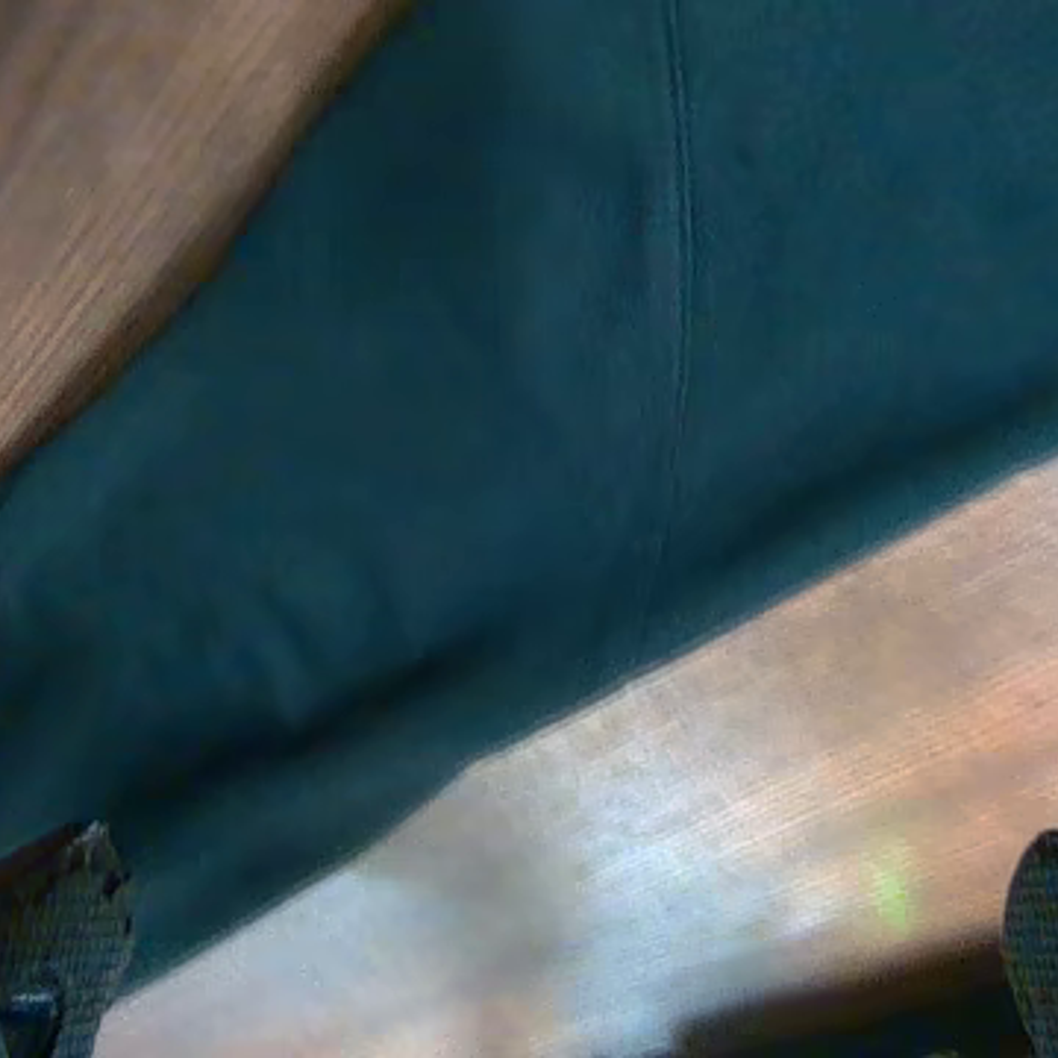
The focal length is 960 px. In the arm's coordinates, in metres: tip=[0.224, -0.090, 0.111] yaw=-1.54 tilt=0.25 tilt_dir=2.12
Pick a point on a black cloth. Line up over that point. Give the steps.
Black cloth: pixel (703, 268)
Spot straight below the gripper: (698, 399)
Gap right in the picture ≈ 0.000 m
Gap up in the picture ≈ 0.027 m
Picture right, in the arm's axes = (cos(yaw), sin(yaw)) = (cos(-1.54), sin(-1.54)) = (0.031, -1.000)
Picture up, in the arm's axes = (-sin(yaw), cos(yaw)) = (1.000, 0.031)
Move = gap right * picture right + gap up * picture up = 0.000 * (0.031, -1.000) + 0.027 * (1.000, 0.031) = (0.027, 0.001) m
Target = tip + move = (0.224, -0.090) + (0.027, 0.001) = (0.251, -0.089) m
Length of the move = sqrt(0.027^2 + 0.001^2) = 0.027 m
Lined up to begin with (within 0.02 m)? 0.027 >= 0.02, so no
